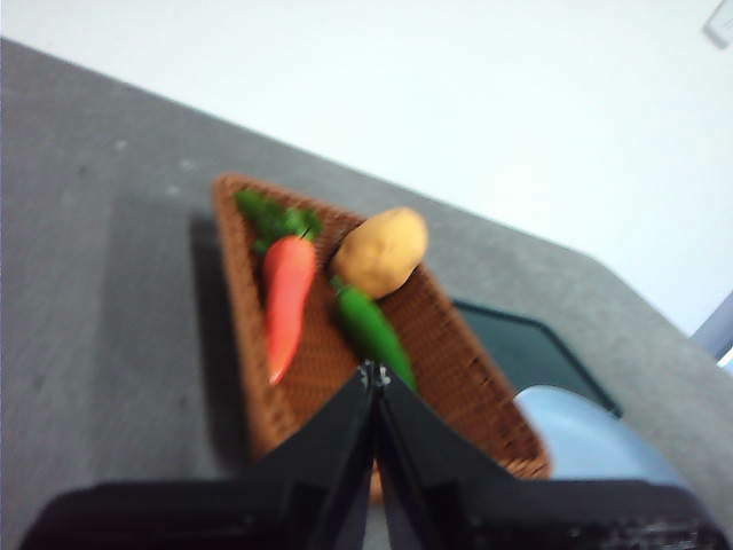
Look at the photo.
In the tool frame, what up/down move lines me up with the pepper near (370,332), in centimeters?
10.2 down
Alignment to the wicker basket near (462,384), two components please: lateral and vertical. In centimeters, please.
6.3 right; 13.4 down
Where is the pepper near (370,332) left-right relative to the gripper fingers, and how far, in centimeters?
0.3 left
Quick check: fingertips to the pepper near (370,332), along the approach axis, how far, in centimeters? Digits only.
22.9
